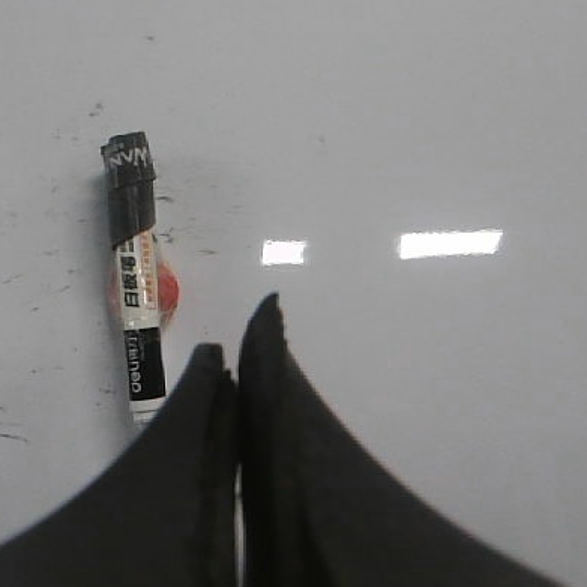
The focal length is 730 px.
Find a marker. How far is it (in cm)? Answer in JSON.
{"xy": [128, 161], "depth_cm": 29.9}
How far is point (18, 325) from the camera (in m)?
0.32
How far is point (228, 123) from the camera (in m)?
0.33
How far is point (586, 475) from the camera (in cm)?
32.4
